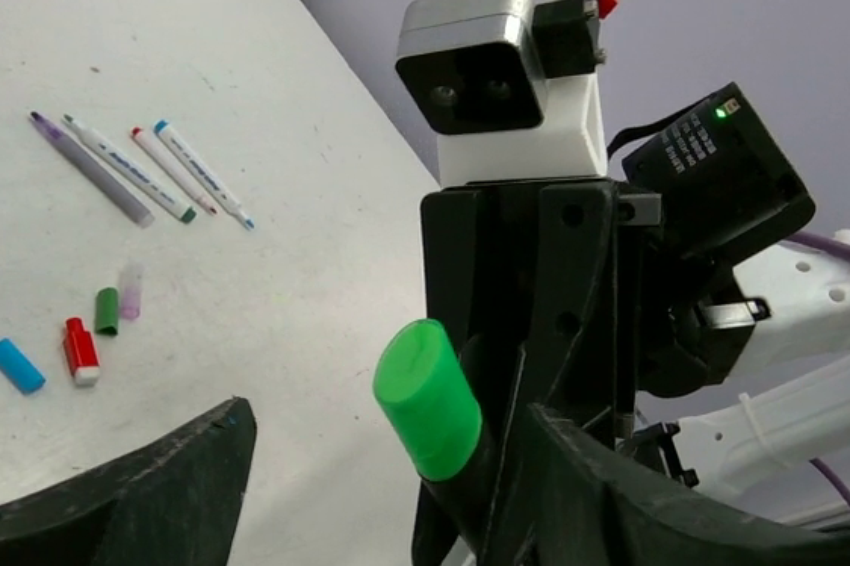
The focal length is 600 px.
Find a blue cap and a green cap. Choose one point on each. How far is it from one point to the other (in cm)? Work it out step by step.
Blue cap: at (5, 356), depth ≈ 31.7 cm
Green cap: at (425, 398), depth ≈ 13.2 cm
Offset in the image plane ≈ 22.1 cm
Depth offset = 31.7 − 13.2 = 18.5 cm
Total distance = √(offset in the image plane² + depth offset²) = √(22.1² + 18.5²) = 28.8 cm
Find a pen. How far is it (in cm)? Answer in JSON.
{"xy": [65, 146], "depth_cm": 41.2}
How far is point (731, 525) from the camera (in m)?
0.071
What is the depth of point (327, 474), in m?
0.432
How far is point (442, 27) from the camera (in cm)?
17.8
